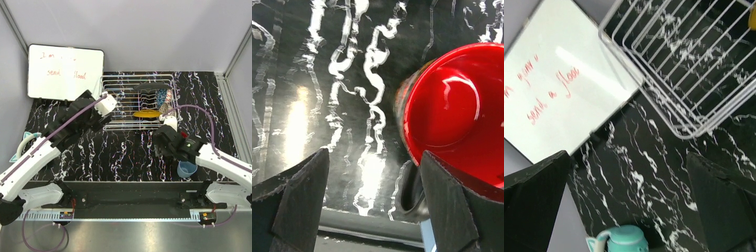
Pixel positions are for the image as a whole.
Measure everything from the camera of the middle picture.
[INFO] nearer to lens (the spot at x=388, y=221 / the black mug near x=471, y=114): The black mug near x=471, y=114
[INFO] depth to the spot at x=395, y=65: 246 mm
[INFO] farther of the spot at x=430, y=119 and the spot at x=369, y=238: The spot at x=369, y=238
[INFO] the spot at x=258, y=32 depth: 240 mm
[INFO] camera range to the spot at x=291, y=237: 85 mm
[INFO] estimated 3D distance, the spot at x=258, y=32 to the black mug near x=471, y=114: 254 mm
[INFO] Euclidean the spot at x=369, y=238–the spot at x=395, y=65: 229 mm
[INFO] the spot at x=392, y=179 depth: 270 mm
